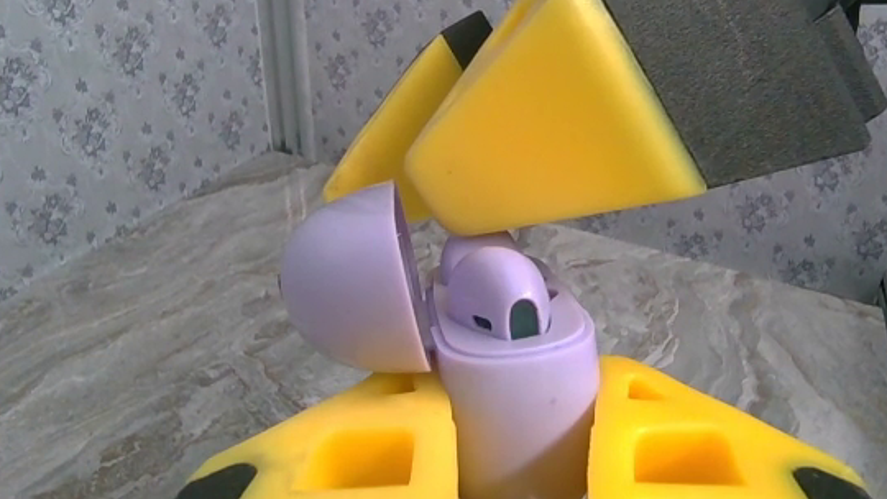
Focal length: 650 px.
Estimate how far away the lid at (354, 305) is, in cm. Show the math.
Actual size ≈ 2.3 cm
Edge pixels: (332, 203), (369, 370)
Apparent size = √((369 − 332)² + (370 − 203)²) = 171 px
Distance from the camera = focal length × actual size ÷ apparent size = 650 × 2.3 ÷ 171 = 8.7 cm
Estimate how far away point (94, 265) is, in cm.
58.6
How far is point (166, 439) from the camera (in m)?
0.424
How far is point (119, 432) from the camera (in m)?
0.427
